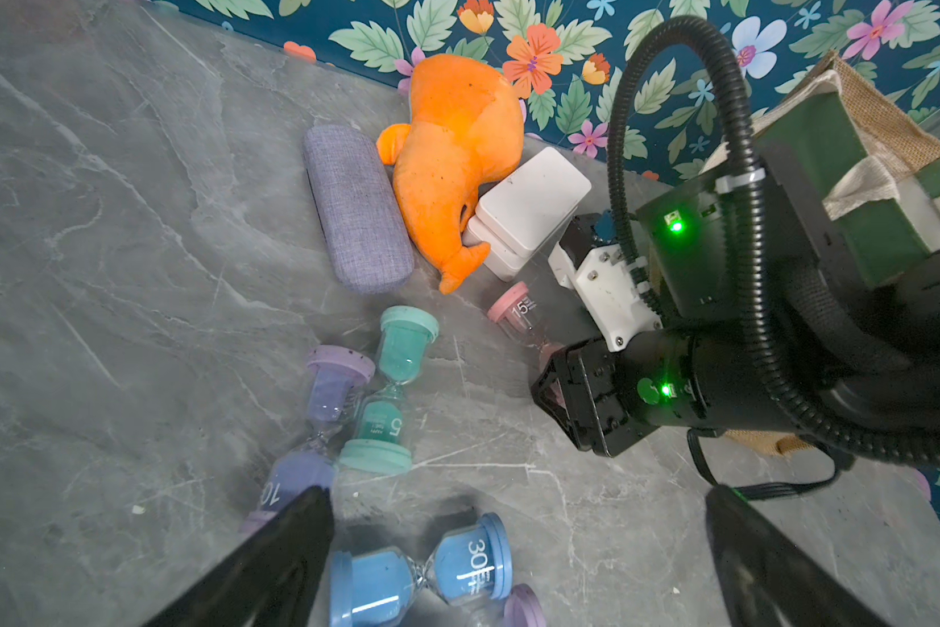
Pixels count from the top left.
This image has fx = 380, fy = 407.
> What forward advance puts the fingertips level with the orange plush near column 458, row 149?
About 292 millimeters, forward only.
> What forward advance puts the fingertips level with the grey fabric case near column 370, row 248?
About 210 millimeters, forward only.
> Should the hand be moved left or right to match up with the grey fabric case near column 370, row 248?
Easy: left.
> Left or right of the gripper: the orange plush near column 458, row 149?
I'm going with left.
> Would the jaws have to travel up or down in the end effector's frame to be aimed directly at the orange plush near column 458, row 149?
Move up.
